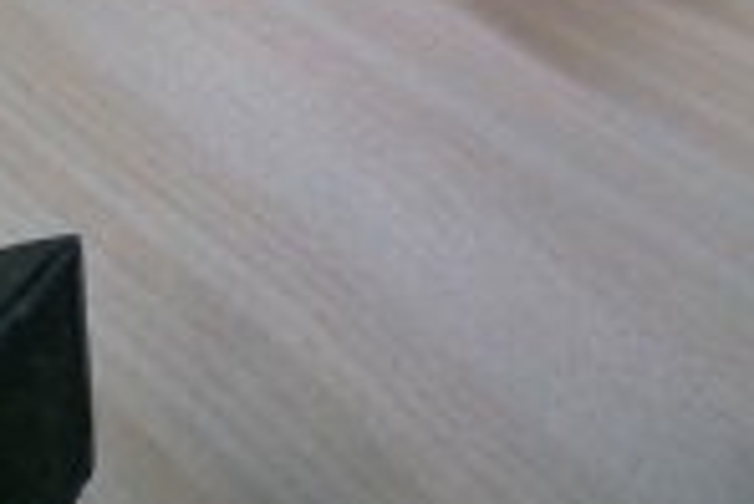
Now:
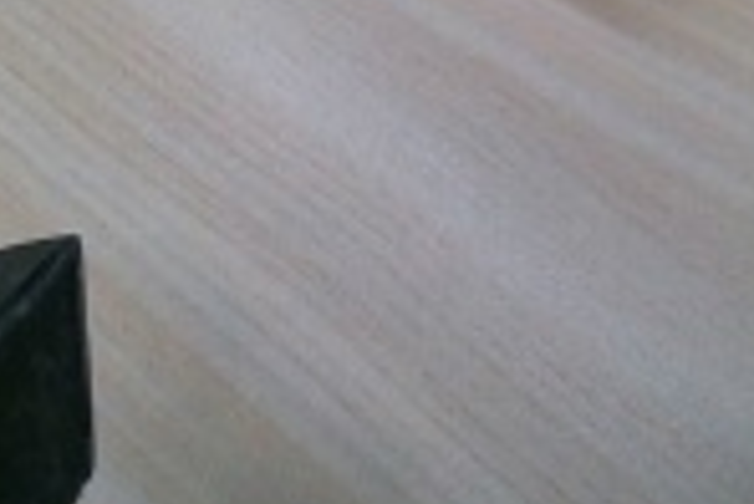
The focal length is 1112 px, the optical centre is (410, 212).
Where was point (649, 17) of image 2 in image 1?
[609, 67]
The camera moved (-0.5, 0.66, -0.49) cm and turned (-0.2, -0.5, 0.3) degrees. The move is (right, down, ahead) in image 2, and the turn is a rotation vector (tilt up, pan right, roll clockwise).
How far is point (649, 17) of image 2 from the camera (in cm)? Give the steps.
Match in image 1: (609, 67)
Lens distortion: small
Corrected for the turn = (609, 67) rotated by (0.2, 0.5, -0.3) degrees = (618, 62)
Disparity in y = 62 − 17 = 45 px
Pixels from centre = 62 − 212 = -150 px
Depth = (focal length × move down − pixels from centre × move ahead) ÷ disparity = (1112 × 0.66 − (-150) × (-0.49)) ÷ 45 = (733.92 − 73.5) ÷ 45 = 660.42 ÷ 45 = 14.7 cm
